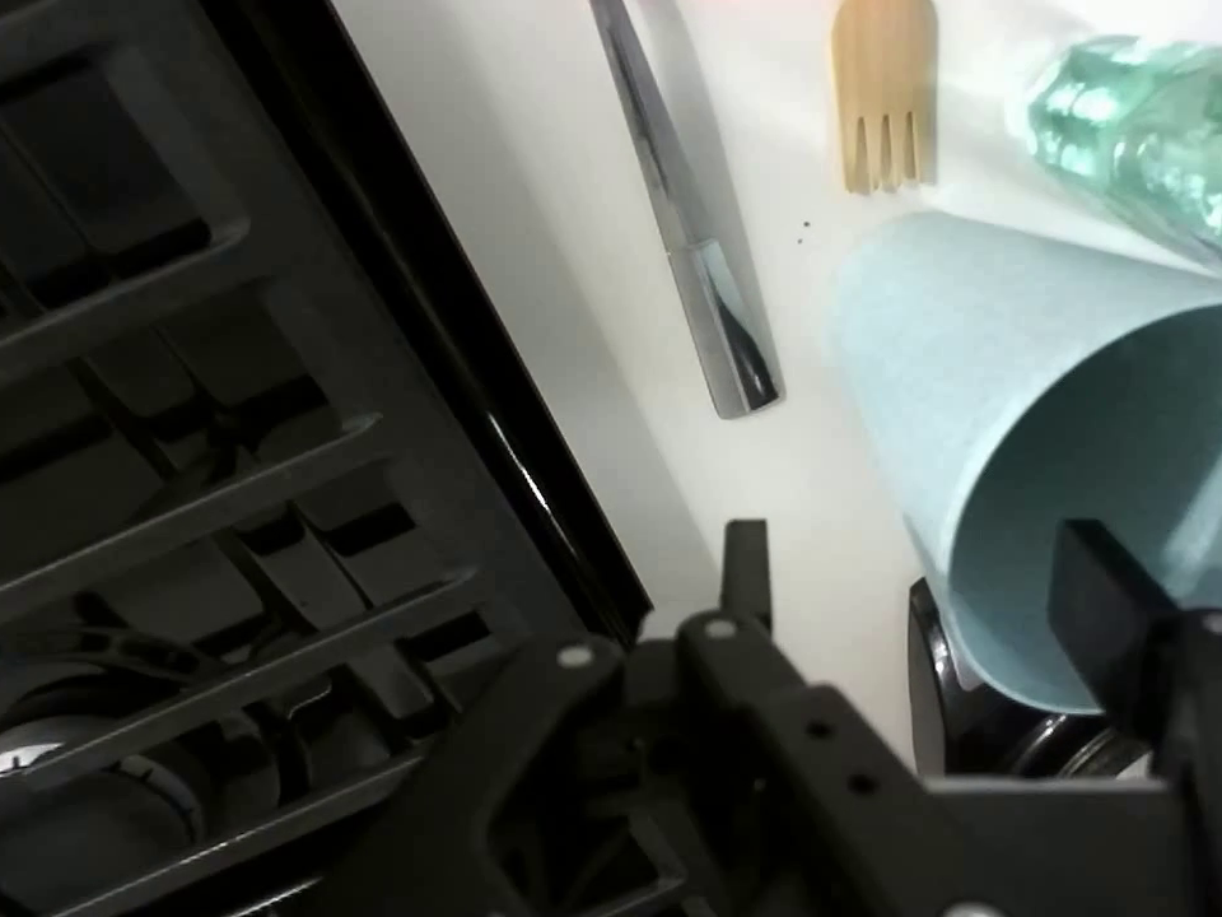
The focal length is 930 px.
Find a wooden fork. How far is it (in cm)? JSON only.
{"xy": [886, 94], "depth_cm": 24.7}
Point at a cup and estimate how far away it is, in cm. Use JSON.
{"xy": [931, 333], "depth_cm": 20.5}
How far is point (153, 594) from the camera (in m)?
0.29
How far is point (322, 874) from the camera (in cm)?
31.5
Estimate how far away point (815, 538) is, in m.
0.31
